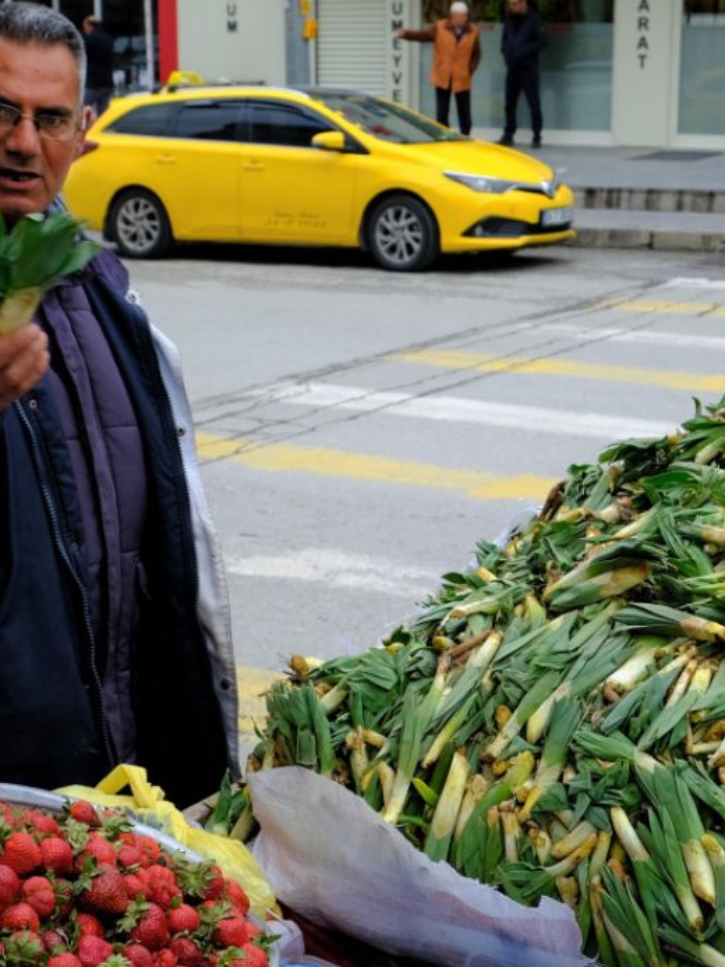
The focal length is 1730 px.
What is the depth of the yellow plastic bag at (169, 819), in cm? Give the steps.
Endpoints: (69, 786), (278, 917)
Real size ≈ 37.9 cm
Size in the image = √((278 − 69)² + (917 − 786)²) = 247 px
Distance from the camera = focal length × real size / size in the image = 1730 × 37.9 / 247 = 265.5 cm
